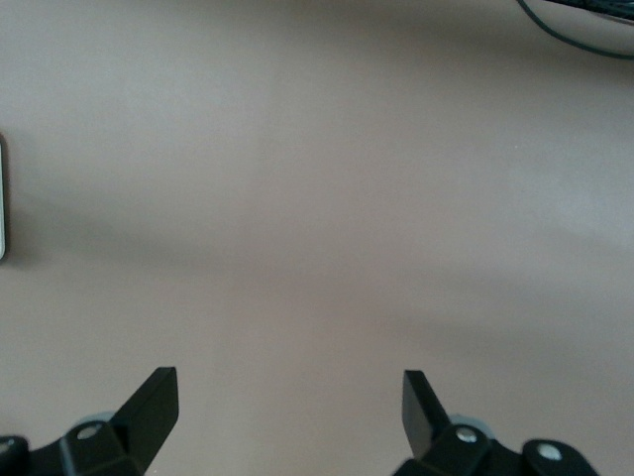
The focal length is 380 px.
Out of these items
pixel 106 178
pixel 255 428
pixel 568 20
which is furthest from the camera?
pixel 255 428

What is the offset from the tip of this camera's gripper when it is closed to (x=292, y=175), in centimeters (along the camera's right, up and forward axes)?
(-2.8, 15.3, 39.0)

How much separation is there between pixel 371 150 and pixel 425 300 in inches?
9.26

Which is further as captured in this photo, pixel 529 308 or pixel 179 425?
pixel 179 425

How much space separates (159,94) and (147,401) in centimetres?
52.6

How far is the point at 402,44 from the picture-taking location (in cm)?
51.3

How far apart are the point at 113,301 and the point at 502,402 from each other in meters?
0.63

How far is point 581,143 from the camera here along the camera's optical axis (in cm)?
51.7

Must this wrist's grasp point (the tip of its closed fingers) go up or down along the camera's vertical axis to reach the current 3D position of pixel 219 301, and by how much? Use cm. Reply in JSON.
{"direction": "down", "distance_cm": 3.7}

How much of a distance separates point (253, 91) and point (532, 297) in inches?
19.74

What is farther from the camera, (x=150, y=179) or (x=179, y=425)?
(x=179, y=425)

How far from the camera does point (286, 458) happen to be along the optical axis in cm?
63.6

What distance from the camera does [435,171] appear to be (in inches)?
21.19

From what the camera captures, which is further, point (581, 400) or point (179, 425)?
point (179, 425)

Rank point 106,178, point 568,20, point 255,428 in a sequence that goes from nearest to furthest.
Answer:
1. point 568,20
2. point 106,178
3. point 255,428

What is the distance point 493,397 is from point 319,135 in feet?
1.57

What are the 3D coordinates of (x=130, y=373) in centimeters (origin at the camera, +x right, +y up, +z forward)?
(-31.3, -22.1, 62.9)

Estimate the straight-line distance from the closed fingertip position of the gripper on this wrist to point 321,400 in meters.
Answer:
0.49

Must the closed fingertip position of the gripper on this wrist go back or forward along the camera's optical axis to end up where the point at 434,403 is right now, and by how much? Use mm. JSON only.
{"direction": "back", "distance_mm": 42}

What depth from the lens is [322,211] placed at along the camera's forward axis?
560 millimetres

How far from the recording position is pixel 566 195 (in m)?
0.53

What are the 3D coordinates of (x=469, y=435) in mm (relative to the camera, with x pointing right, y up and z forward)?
(40, -53, 102)

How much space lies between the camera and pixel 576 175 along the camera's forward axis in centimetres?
52.5

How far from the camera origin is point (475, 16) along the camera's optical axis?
501 millimetres

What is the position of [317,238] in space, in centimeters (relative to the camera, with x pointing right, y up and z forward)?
(-0.3, 0.2, 56.7)

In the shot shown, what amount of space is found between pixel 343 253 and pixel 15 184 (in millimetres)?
515

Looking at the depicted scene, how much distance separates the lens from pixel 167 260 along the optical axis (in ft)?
1.94
